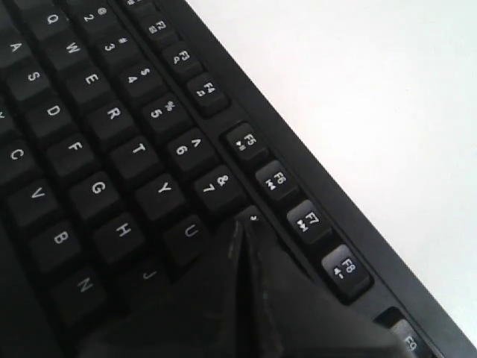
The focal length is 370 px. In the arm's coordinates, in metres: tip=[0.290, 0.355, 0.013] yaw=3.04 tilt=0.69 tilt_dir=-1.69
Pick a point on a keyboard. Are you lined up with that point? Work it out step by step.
Keyboard: pixel (98, 148)
Spot straight below the gripper: (242, 268)
Error right in the image ≈ -0.055 m
Error up in the image ≈ 0.044 m
Image right, in the arm's axes = (cos(yaw), sin(yaw)) = (cos(3.04), sin(3.04)) = (-0.995, 0.101)
Image up, in the arm's axes = (-sin(yaw), cos(yaw)) = (-0.101, -0.995)
Move = error right * image right + error up * image up = -0.055 * (-0.995, 0.101) + 0.044 * (-0.101, -0.995) = (0.050, -0.049) m
Target = tip + move = (0.290, 0.355) + (0.050, -0.049) = (0.340, 0.306) m
Length of the move = sqrt(0.050^2 + (-0.049)^2) = 0.070 m
Lined up (within 0.02 m)? 0.070 >= 0.02, so no
